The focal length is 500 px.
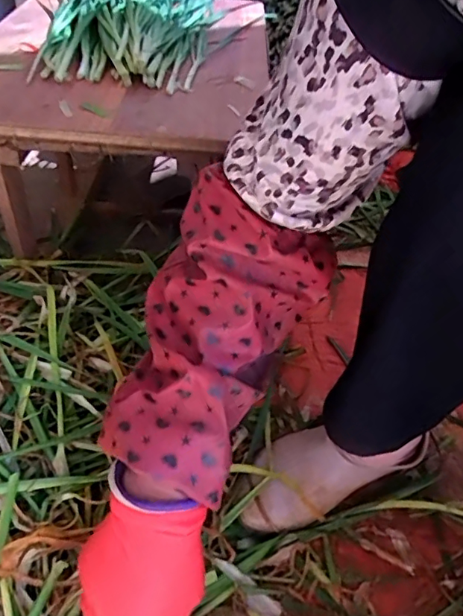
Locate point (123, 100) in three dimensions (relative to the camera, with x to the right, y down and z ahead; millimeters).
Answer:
(-118, -227, 535)

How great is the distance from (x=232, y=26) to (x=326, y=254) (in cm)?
53.6

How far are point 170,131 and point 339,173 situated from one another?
0.25 m

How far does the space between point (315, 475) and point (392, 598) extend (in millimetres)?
127

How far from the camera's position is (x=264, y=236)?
330mm

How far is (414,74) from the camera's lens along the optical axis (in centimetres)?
24.9

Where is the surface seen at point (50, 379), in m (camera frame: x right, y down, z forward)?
(-0.183, 0.072, 0.506)

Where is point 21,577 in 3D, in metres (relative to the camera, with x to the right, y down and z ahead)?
(-0.172, 0.221, 0.419)

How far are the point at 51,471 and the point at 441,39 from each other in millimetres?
454

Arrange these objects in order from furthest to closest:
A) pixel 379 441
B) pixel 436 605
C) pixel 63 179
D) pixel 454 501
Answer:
pixel 63 179 > pixel 454 501 > pixel 436 605 > pixel 379 441

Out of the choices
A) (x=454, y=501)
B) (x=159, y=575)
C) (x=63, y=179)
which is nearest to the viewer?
(x=159, y=575)

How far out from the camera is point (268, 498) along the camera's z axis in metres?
0.50

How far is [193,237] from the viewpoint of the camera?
345 mm

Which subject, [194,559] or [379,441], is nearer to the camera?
[194,559]

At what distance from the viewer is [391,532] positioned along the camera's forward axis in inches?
19.74

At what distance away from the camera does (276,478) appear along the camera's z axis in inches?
19.65

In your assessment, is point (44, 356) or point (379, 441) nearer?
point (379, 441)

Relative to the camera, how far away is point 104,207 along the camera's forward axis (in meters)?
0.82

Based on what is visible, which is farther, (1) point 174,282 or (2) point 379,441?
(2) point 379,441

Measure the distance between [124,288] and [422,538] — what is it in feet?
1.49

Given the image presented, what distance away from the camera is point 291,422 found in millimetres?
590

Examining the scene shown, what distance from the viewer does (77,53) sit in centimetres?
57.1

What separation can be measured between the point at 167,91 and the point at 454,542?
0.56 m
